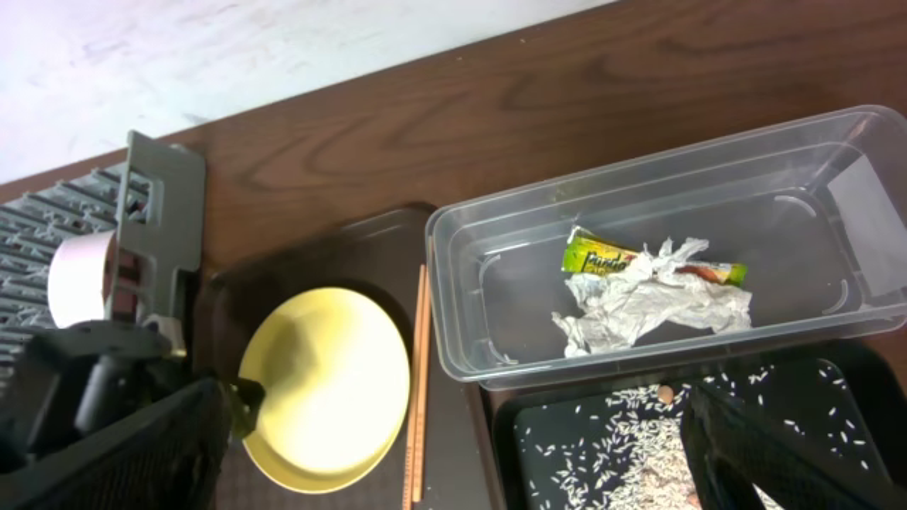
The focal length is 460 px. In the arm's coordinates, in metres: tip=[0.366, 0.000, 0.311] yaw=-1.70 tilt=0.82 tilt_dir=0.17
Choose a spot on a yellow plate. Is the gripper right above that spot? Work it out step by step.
Yellow plate: at (326, 353)
Spot straight below the gripper: (567, 419)
Error right in the picture ≈ -0.228 m
Error up in the picture ≈ 0.061 m
Picture right, in the arm's axes = (cos(yaw), sin(yaw)) = (cos(-1.70), sin(-1.70)) = (-0.129, -0.992)
Picture up, in the arm's axes = (-sin(yaw), cos(yaw)) = (0.992, -0.129)
Move = error right × picture right + error up × picture up = -0.228 × (-0.129, -0.992) + 0.061 × (0.992, -0.129) = (0.090, 0.218) m
Goal = tip + move = (0.366, 0.000) + (0.090, 0.218) = (0.456, 0.218) m
Length of the move = √(0.090² + 0.218²) = 0.236 m
Lined up (within 0.02 m)? 0.236 ≥ 0.02, so no
